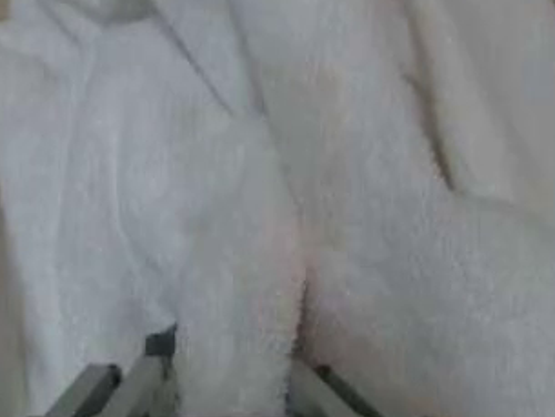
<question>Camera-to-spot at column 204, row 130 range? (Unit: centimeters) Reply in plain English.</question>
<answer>Around 21.7 cm.</answer>
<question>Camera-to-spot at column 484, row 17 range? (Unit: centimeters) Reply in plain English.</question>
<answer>Around 26.4 cm.</answer>
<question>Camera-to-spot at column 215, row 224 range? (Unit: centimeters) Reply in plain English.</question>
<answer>Around 19.8 cm.</answer>
